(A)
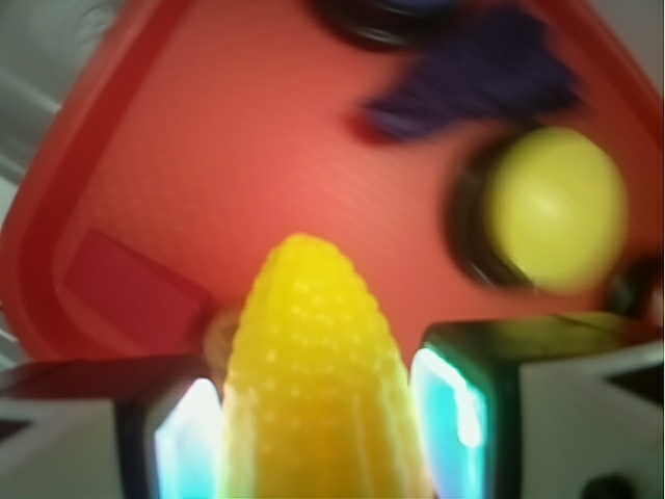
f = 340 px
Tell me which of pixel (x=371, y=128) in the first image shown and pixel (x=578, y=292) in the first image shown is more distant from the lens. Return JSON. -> {"estimate": "pixel (x=578, y=292) in the first image shown"}
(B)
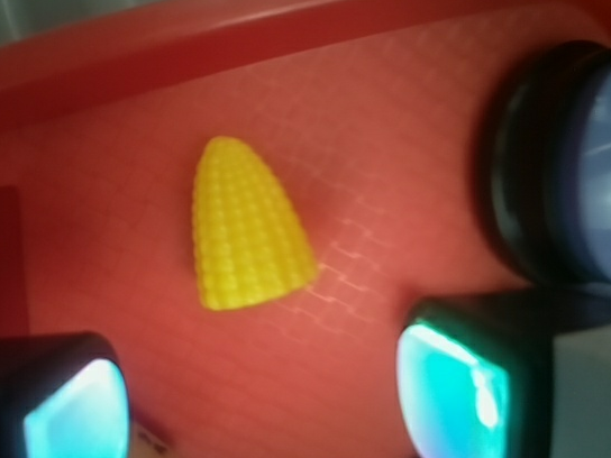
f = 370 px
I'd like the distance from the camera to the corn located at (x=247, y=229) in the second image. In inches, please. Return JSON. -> {"estimate_in": 3.3}
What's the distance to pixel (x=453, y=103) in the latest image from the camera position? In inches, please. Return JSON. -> {"estimate_in": 4.7}
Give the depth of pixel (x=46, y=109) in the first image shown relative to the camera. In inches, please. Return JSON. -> {"estimate_in": 5.4}
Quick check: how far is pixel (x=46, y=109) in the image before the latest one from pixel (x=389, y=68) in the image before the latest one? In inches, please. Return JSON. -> {"estimate_in": 6.0}
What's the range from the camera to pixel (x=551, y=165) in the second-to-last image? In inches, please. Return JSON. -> {"estimate_in": 5.6}
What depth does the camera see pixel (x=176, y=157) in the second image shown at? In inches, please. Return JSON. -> {"estimate_in": 4.0}
